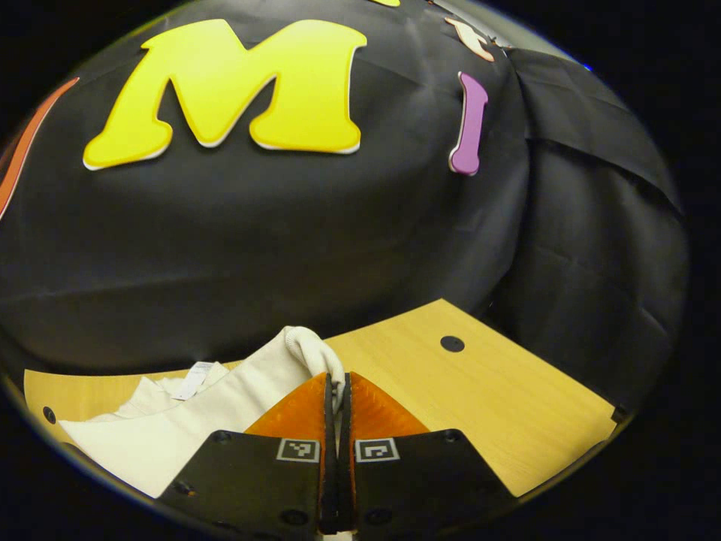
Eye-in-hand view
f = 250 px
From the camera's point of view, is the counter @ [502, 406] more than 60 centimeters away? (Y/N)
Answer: N
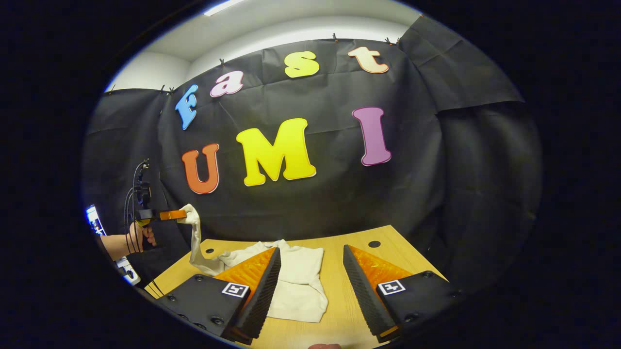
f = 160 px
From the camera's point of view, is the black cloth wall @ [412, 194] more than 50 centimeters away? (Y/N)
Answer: Y
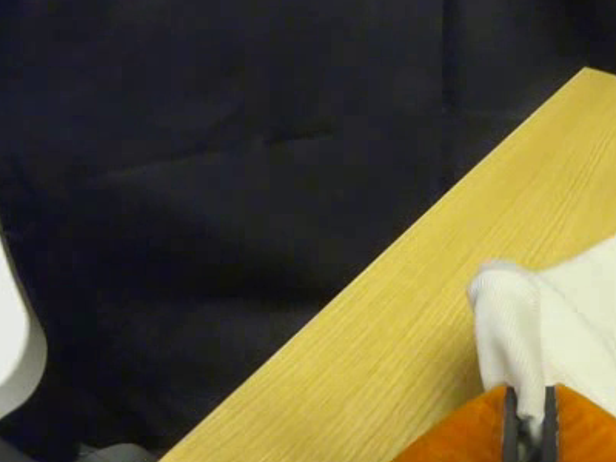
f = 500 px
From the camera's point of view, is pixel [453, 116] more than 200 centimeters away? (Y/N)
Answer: N
